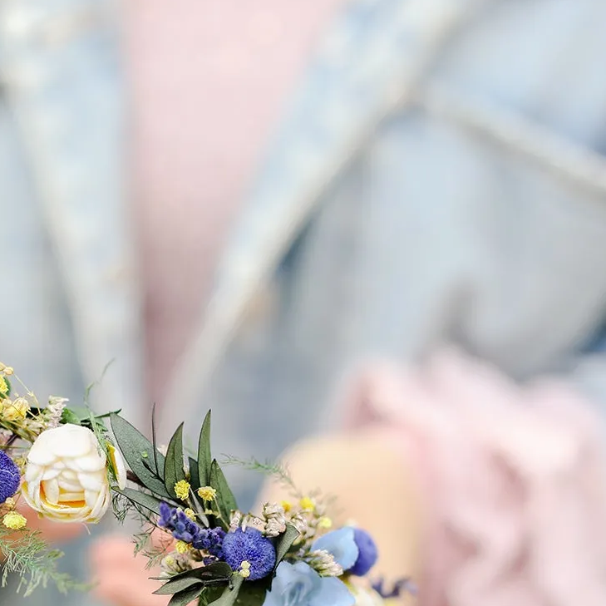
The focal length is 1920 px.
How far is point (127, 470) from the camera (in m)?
0.435
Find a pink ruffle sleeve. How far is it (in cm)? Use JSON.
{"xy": [518, 594], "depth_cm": 59.3}
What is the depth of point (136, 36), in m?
0.699
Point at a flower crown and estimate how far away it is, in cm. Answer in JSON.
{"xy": [86, 483], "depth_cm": 41.6}
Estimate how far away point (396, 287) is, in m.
0.674
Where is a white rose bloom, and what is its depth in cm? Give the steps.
Position in the image: (69, 475)
Endpoints: (64, 426), (73, 522)
Size in pixels = √((73 − 64)² + (522 − 426)²) = 96 px
True size ≈ 2.1 cm
Depth = focal length × true size ÷ size in pixels = 1920 × 2.1 ÷ 96 = 42.0 cm
